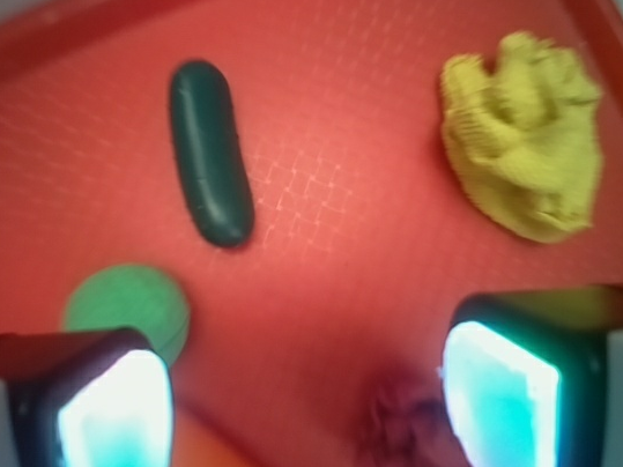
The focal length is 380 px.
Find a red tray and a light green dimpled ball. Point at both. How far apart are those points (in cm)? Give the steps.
Red tray: at (331, 31), depth ≈ 16.2 cm
Light green dimpled ball: at (135, 296), depth ≈ 12.0 cm
Gap in the image plane ≈ 12.3 cm
Depth gap = 16.2 - 12.0 = 4.2 cm
Straight-line distance = √(gap in the image plane² + depth gap²) = √(12.3² + 4.2²) = 13.0 cm
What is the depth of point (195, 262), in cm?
14.8
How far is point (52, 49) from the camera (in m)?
0.149
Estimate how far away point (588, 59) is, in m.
0.173
